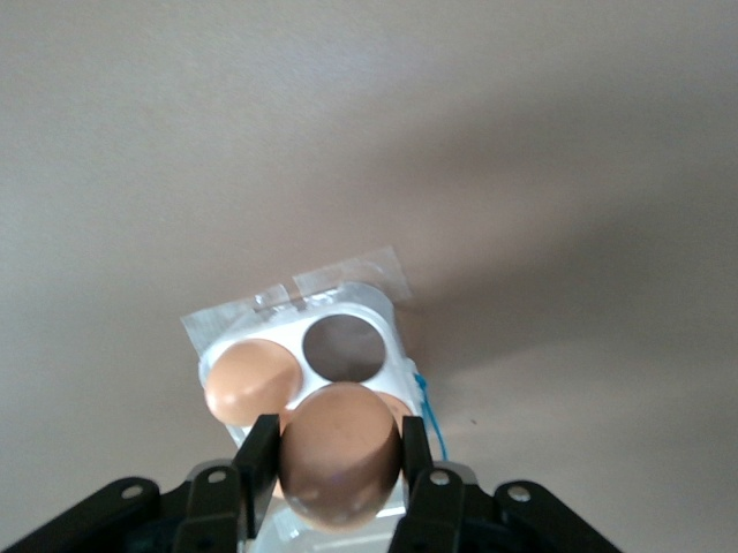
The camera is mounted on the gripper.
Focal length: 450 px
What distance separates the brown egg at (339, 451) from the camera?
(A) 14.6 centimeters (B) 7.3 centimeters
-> A
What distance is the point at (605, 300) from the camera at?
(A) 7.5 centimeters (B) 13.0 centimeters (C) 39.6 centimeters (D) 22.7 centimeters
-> D
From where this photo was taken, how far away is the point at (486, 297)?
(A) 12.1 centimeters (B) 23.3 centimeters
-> B
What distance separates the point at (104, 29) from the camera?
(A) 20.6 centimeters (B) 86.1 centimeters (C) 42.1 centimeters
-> A
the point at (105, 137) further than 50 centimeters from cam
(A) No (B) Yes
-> A
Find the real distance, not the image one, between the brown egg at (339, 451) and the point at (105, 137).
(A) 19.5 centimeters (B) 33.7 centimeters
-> A
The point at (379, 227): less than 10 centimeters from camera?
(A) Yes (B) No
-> B
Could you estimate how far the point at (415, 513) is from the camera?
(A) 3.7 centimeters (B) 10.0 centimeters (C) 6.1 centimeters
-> B
